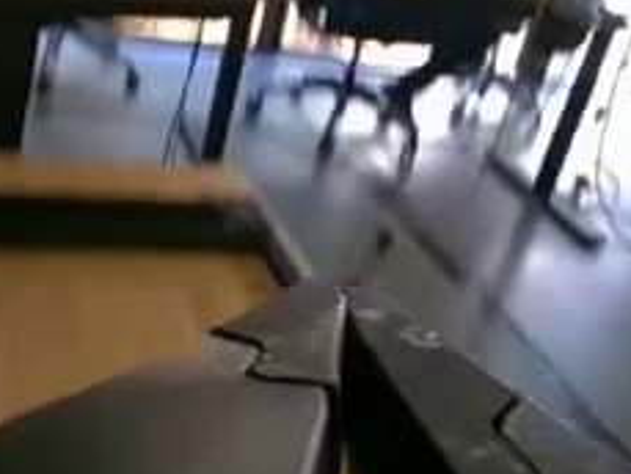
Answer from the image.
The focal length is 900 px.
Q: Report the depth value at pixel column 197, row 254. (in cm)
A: Around 82.4 cm.
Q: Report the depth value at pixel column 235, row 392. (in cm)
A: Around 7.6 cm.
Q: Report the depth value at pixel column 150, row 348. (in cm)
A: Around 68.7 cm.
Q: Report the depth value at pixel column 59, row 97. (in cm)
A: Around 301.6 cm.
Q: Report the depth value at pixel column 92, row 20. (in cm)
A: Around 103.4 cm.
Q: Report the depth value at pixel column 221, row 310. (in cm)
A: Around 75.8 cm.
